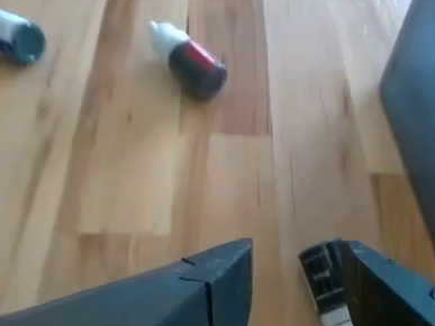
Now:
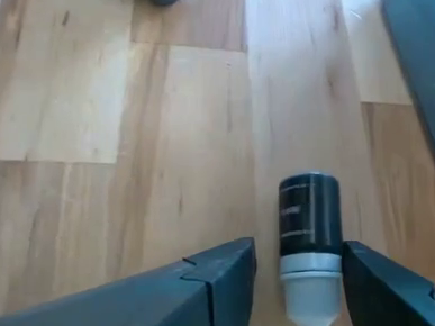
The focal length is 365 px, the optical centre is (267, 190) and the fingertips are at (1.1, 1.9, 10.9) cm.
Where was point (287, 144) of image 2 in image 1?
[307, 214]
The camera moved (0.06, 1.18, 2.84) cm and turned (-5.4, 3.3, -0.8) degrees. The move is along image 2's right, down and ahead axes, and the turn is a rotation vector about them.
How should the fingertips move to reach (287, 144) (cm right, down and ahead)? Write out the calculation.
Match in image 1: (307, 214)
Lens distortion: small
Without the rotation = (307, 214) rotated by (5.4, -3.3, 0.8) degrees = (286, 180)
Parallax in y = 180 - 144 = 36 px
Pixels from centre = 180 - 190 = -10 px
Depth = (focal length * move down - pixels from centre * move ahead) / parallax = (365 * 1.18 - (-10) * 2.84) / 36 = (430.7 - (-28.4)) / 36 = 459.1 / 36 = 12.8 cm
Right of the camera = (x - centre x) * depth / focal length = (287 - 267) * 12.8 / 365 = 0.7 cm
Down from the camera = (y - centre y) * depth / focal length = (144 - 190) * 12.8 / 365 = -1.6 cm
Offset = (right, down, depth) - fingertips = (0.7, -1.6, 12.8) - (1.1, 1.9, 10.9) = (-0.4, -3.5, 1.9) cm
Would closing now pinch that exact spot? no
